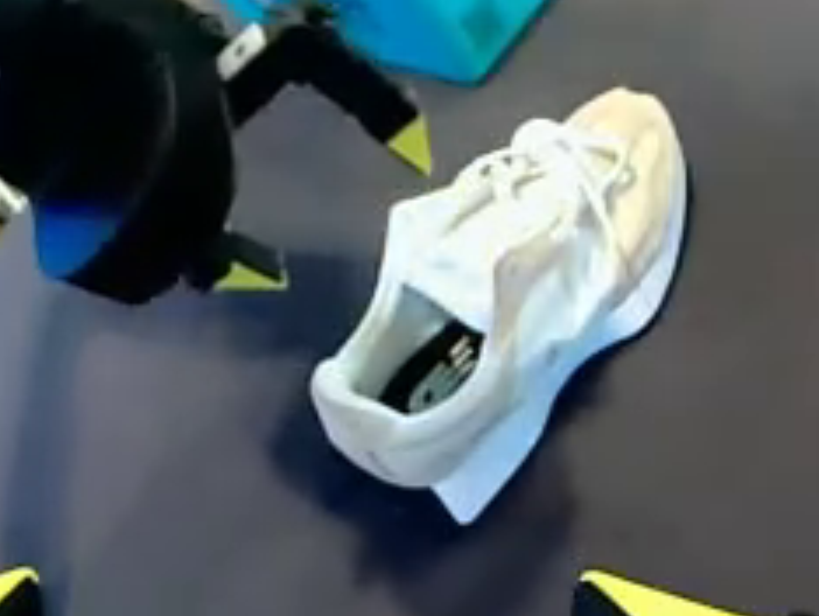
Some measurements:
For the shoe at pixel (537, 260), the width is 5.1 inches.
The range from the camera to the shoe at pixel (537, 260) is 13.7 inches.
